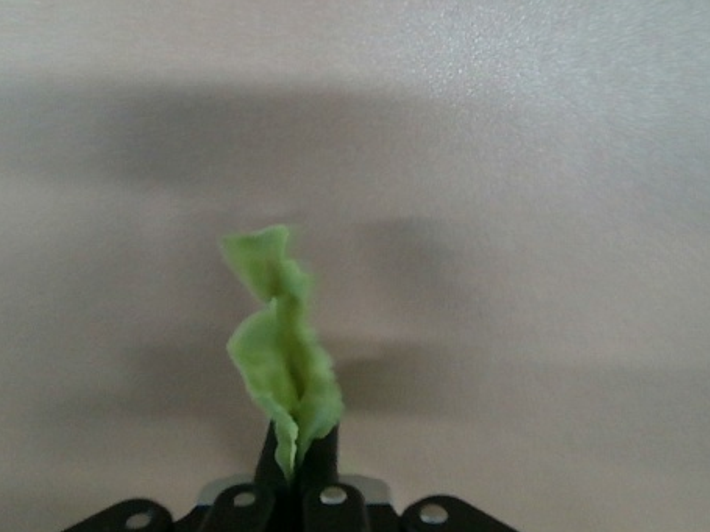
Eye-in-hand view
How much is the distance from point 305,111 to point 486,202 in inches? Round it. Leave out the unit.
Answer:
2
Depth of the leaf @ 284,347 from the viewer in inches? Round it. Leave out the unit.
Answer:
6
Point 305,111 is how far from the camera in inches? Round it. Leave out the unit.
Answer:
7
